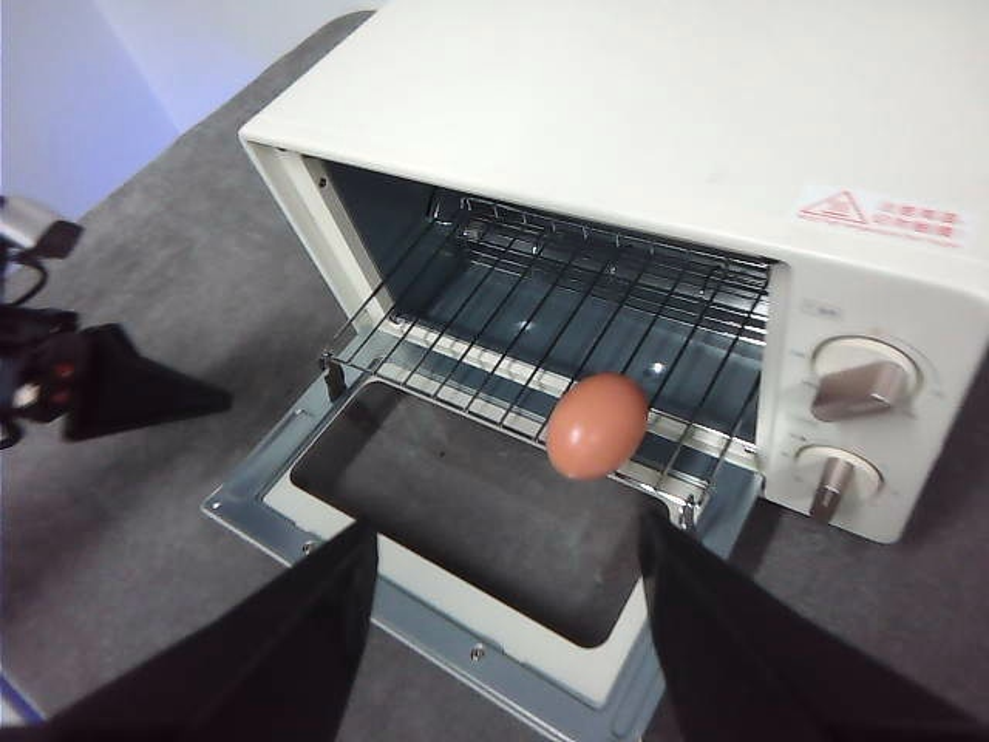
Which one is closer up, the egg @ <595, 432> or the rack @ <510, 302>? egg
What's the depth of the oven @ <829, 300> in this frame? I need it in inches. 9.6
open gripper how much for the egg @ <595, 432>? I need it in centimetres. 6.1
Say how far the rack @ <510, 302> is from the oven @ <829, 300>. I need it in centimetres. 28.9
